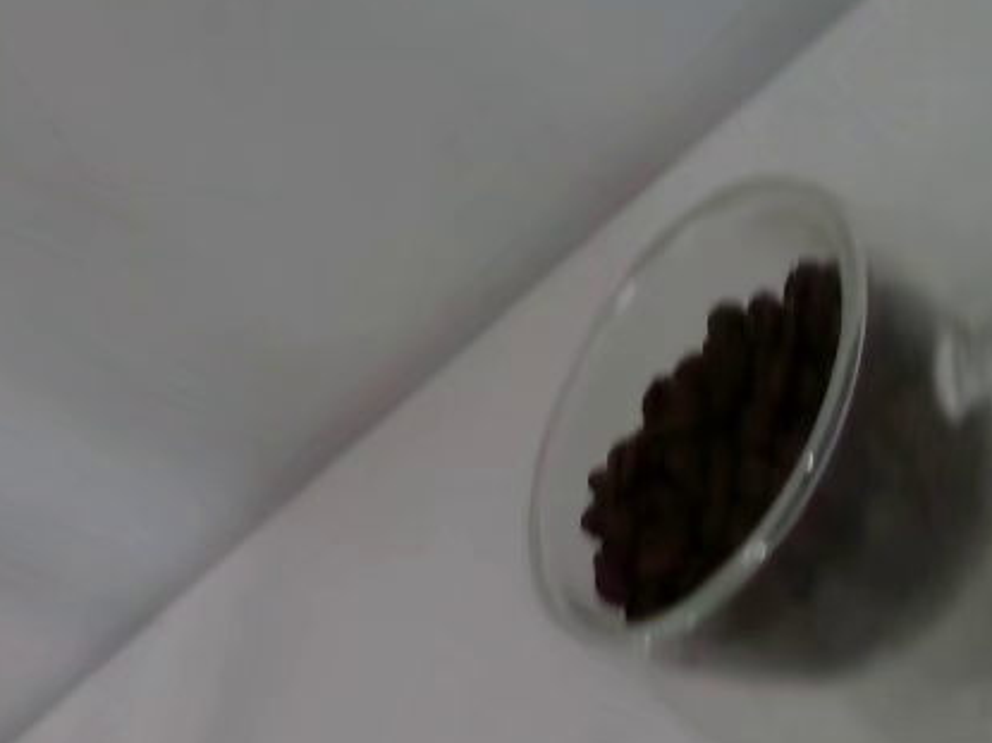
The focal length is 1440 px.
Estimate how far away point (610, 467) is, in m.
0.261
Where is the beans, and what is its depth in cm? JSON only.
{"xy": [723, 433], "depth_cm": 25.0}
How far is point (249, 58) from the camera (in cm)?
47.0
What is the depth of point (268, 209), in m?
0.520
